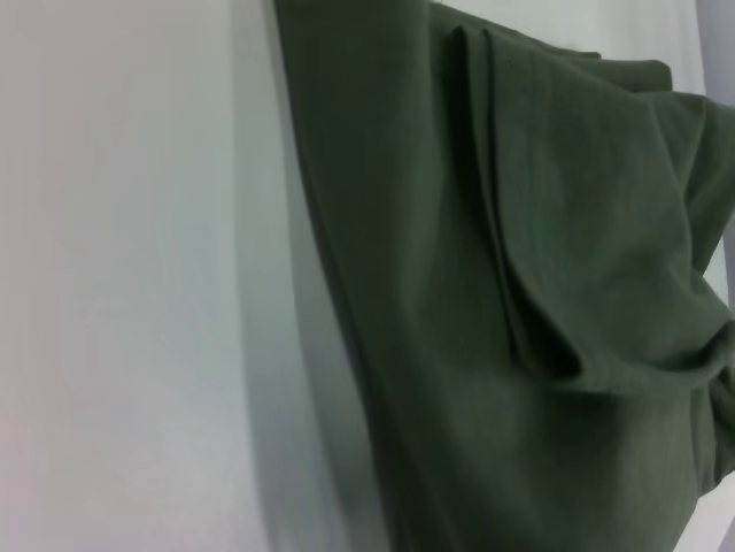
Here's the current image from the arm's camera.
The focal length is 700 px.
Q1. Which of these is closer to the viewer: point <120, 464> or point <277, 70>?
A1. point <120, 464>

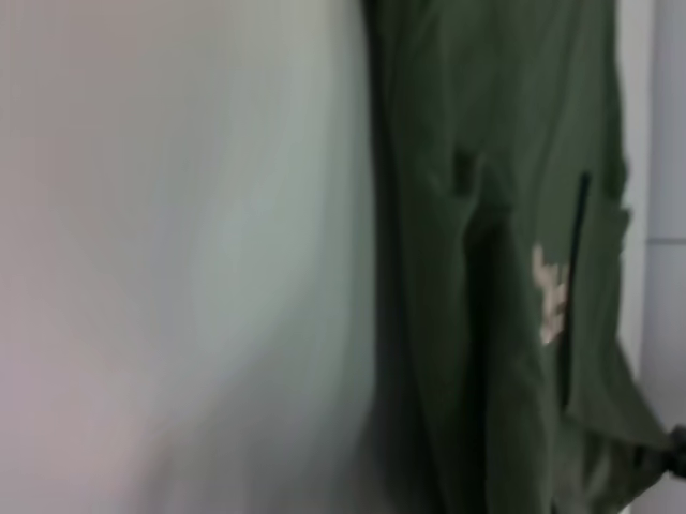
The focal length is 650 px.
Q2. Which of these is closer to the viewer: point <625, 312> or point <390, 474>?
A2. point <390, 474>

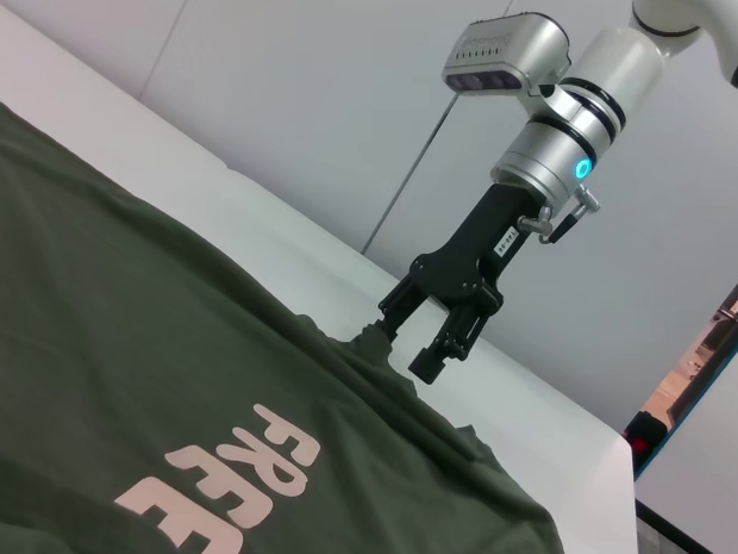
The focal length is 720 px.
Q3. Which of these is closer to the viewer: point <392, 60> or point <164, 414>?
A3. point <164, 414>

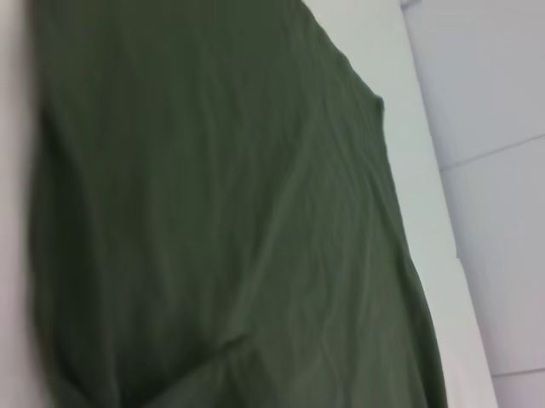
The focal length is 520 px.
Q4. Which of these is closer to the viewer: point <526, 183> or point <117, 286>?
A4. point <117, 286>

